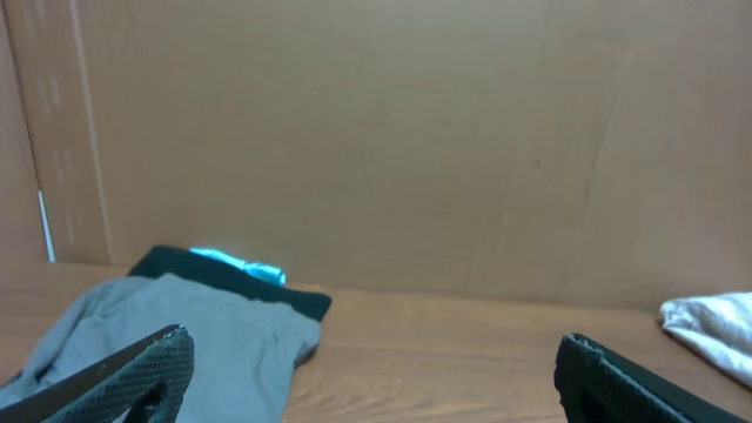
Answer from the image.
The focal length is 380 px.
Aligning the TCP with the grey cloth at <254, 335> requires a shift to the left.
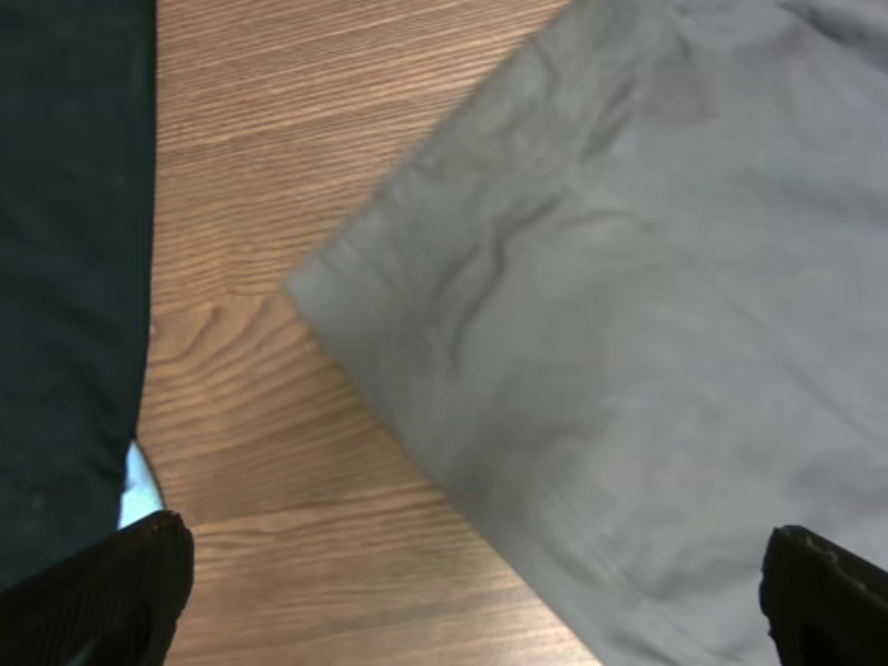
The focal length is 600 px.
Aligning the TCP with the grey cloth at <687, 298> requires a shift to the right.
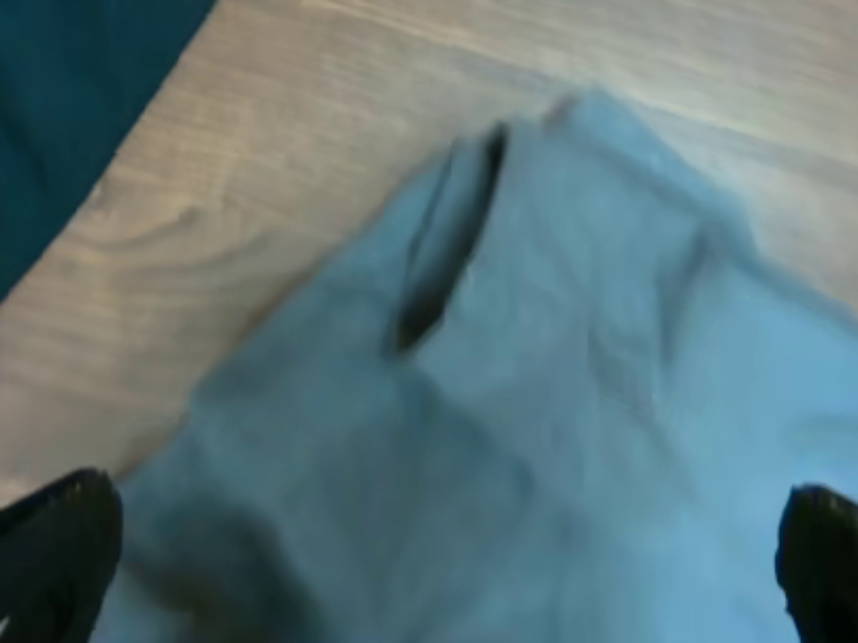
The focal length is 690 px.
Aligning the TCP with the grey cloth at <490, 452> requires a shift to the right.
